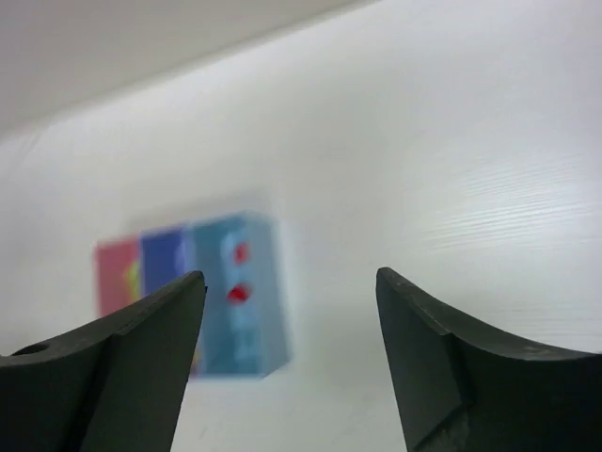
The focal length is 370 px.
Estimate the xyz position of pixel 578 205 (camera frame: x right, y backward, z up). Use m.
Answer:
(0.250, -0.333, 0.021)

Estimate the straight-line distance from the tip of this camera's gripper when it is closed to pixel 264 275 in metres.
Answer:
0.264

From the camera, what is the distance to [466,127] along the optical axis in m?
0.375

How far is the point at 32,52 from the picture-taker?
0.453m

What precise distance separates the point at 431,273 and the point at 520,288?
0.081 metres

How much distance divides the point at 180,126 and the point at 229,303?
0.255 m

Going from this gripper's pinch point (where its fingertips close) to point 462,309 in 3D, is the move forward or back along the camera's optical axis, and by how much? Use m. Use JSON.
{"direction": "forward", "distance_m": 0.214}

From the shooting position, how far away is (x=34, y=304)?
1.988ft

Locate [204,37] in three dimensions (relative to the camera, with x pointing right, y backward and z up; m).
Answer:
(-0.123, -0.463, 0.240)

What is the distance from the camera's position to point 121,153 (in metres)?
0.556

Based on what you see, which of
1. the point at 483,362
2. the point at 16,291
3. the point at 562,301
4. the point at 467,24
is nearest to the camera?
the point at 483,362

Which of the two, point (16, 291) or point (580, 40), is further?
point (16, 291)

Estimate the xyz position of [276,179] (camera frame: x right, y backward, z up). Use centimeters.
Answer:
(-3.3, -45.3, 6.0)

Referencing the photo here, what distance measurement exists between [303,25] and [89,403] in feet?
1.572

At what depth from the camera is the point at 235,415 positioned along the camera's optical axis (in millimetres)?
448

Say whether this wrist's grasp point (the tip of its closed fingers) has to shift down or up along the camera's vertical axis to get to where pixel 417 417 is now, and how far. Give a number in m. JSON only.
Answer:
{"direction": "down", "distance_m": 0.031}

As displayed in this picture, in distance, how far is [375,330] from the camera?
15.48 inches

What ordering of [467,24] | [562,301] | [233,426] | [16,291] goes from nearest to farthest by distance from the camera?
1. [562,301]
2. [467,24]
3. [233,426]
4. [16,291]

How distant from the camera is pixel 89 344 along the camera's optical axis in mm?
78

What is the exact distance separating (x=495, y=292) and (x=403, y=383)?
0.287 meters

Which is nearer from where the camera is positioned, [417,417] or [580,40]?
[417,417]

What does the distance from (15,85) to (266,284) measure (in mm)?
461

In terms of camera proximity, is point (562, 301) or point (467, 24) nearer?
point (562, 301)

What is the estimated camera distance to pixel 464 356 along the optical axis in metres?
0.069

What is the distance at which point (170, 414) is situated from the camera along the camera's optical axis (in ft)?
0.367

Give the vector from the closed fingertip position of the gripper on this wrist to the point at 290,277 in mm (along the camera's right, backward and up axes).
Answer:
(-10, -286, -37)

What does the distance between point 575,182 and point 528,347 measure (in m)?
0.343
